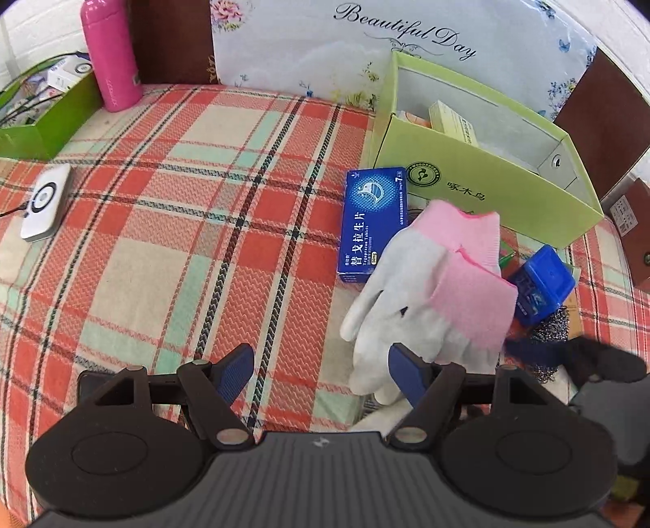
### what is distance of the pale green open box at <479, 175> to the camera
approx. 24.6 centimeters

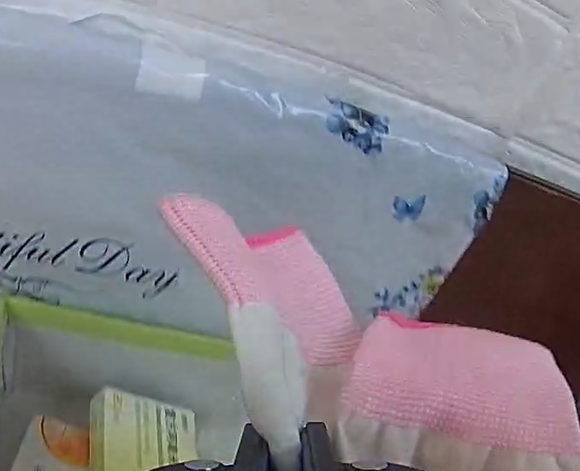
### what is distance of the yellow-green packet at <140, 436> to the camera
approx. 35.5 centimeters

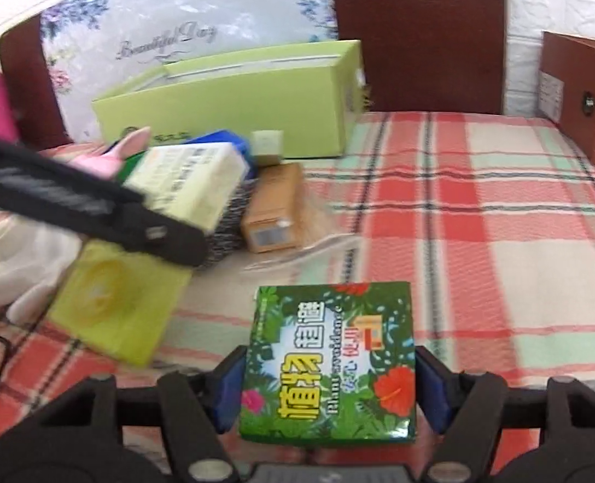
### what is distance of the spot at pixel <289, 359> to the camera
approx. 12.4 centimeters

